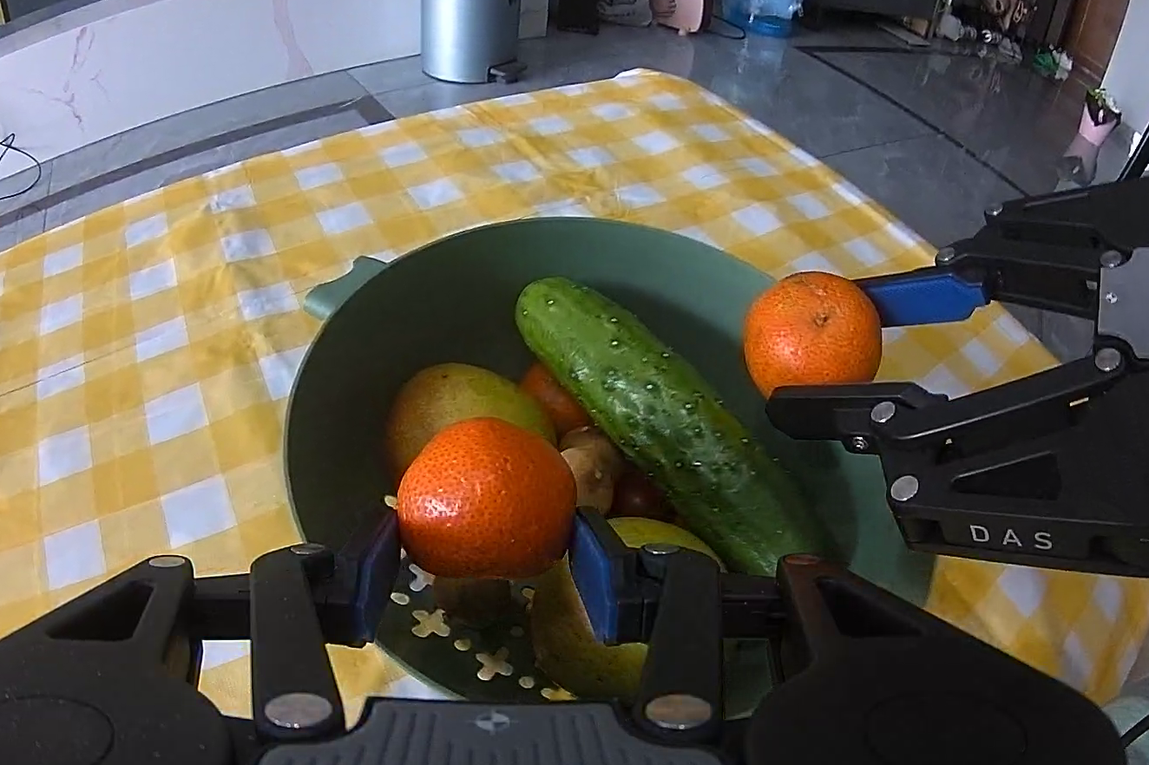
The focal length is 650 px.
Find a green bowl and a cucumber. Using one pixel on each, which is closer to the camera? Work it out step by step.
Green bowl: at (442, 304), depth ≈ 24.5 cm
Cucumber: at (653, 405), depth ≈ 20.0 cm
Comparison: 20.0 < 24.5
Closer to the camera: cucumber
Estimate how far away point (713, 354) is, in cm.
26.1
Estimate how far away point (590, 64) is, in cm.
161.5
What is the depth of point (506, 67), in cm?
148.5
